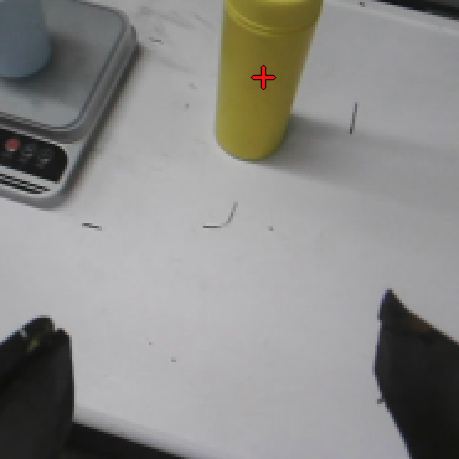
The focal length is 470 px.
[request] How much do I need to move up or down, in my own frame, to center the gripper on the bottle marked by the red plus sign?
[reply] up 47 millimetres
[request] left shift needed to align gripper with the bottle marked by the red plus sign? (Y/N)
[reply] N
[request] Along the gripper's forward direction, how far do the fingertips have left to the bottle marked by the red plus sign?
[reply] about 243 millimetres
